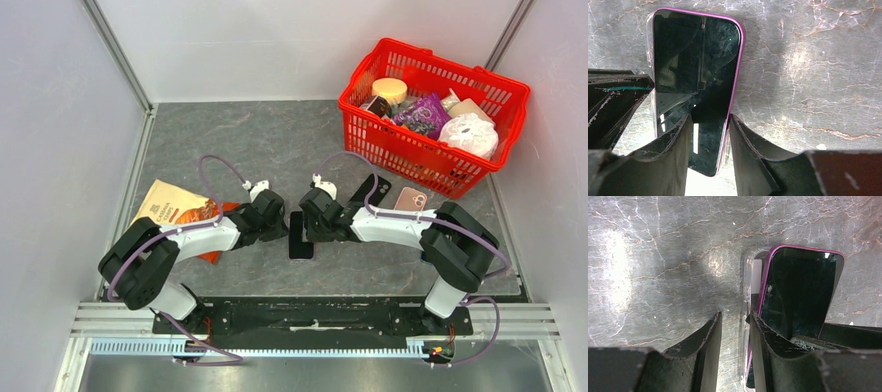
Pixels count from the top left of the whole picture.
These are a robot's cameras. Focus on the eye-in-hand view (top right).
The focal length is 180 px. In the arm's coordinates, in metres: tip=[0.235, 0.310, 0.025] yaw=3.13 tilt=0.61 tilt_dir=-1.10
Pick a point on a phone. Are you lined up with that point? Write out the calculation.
Phone: pixel (695, 60)
Going straight down, the gripper lands at: (710, 119)
Error right in the image ~ -0.010 m
Error up in the image ~ 0.049 m
Image right, in the arm's axes = (cos(yaw), sin(yaw)) = (cos(3.13), sin(3.13)) = (-1.000, 0.012)
Image up, in the arm's axes = (-sin(yaw), cos(yaw)) = (-0.012, -1.000)
Move = error right * image right + error up * image up = -0.010 * (-1.000, 0.012) + 0.049 * (-0.012, -1.000) = (0.009, -0.049) m
New position = tip + move = (0.235, 0.310) + (0.009, -0.049) = (0.244, 0.261) m
Distance to move = sqrt(0.009**2 + (-0.049)**2) = 0.050 m
Lined up (within 0.02 m)? 0.050 >= 0.02, so no
